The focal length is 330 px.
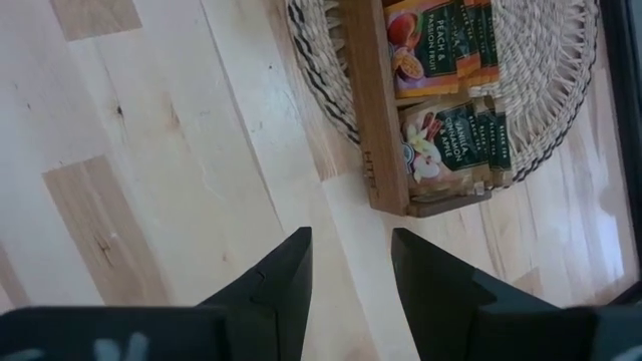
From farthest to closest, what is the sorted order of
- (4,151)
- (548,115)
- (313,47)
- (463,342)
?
(548,115) → (313,47) → (4,151) → (463,342)

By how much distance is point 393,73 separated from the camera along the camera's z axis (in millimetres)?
237

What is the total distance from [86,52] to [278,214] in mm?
169

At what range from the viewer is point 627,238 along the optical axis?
1.409ft

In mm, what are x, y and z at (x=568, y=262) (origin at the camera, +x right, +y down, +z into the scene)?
(300, 97, 392)

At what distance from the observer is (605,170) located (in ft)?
1.328

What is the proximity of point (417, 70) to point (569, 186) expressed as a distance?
0.288 m

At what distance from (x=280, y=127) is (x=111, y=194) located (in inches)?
4.99

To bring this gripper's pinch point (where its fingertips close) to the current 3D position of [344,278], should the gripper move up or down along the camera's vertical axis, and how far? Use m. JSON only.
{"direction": "down", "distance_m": 0.065}

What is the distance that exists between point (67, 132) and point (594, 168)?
53.5cm

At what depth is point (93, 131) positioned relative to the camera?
213 millimetres

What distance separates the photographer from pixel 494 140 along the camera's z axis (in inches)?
9.25

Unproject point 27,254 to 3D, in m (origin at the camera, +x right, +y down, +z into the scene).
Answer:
(-0.187, 0.045, 0.205)

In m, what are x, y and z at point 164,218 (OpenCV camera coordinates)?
(-0.113, 0.025, 0.231)

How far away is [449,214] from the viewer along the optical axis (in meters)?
0.322

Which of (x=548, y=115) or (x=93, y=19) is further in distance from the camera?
(x=548, y=115)

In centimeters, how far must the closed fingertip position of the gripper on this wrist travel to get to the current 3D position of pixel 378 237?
19.3

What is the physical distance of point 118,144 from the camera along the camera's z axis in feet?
0.717

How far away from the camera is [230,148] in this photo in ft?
0.803

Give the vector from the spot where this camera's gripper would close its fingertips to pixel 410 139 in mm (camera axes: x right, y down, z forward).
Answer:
(56, -51, 136)

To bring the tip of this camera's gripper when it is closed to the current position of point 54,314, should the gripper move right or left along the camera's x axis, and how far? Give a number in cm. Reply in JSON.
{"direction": "left", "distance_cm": 4.0}

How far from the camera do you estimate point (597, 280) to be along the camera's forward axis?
413 millimetres

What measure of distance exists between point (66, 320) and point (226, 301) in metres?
0.028

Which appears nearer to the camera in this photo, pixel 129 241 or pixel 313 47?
pixel 129 241

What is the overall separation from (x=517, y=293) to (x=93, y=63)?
0.259 metres

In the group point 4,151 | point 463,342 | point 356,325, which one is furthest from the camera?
point 356,325

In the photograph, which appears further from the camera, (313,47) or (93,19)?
(313,47)
